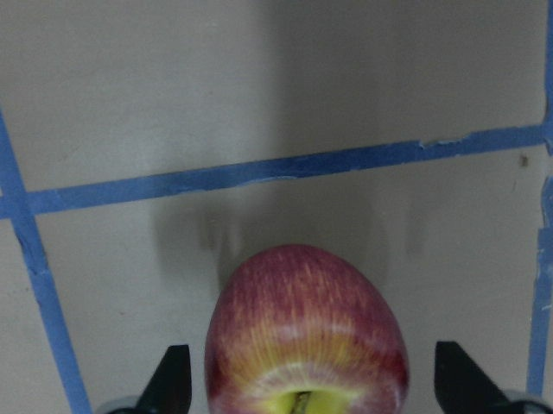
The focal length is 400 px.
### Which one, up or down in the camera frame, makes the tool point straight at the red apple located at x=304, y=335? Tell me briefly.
Up, in the camera frame.

